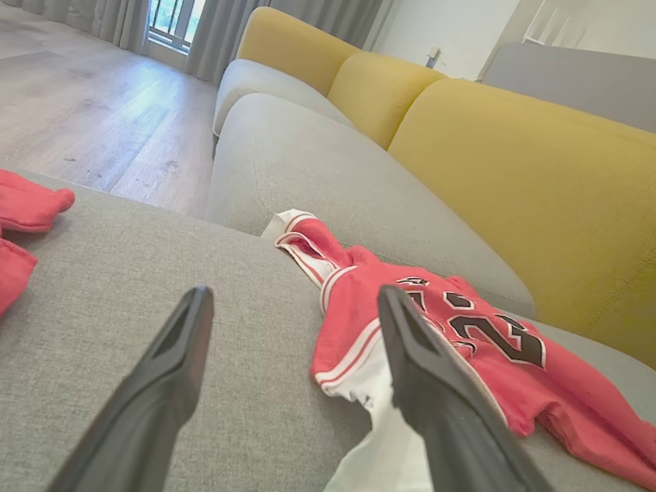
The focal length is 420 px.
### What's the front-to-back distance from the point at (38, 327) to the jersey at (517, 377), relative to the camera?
0.13 meters

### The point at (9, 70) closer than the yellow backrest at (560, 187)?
no

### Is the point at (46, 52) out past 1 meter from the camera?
yes

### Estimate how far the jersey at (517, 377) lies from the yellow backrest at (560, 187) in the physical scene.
0.67 meters

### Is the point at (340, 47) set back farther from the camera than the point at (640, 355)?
yes

